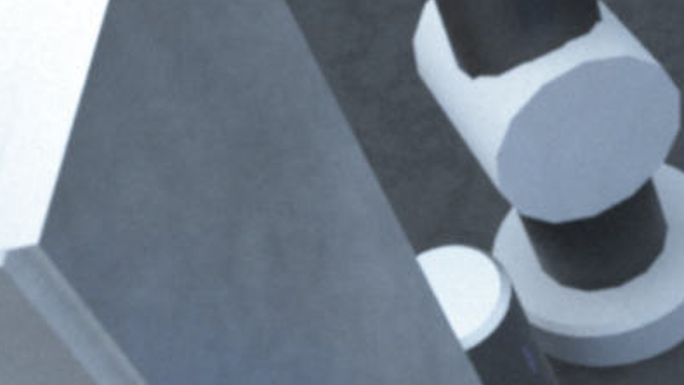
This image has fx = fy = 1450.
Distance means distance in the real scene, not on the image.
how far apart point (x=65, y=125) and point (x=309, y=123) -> 14.5 cm.
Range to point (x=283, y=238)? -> 38.5 cm.
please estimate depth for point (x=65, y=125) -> 28.5 cm.
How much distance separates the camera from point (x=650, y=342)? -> 76.8 cm.
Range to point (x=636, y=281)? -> 77.3 cm.
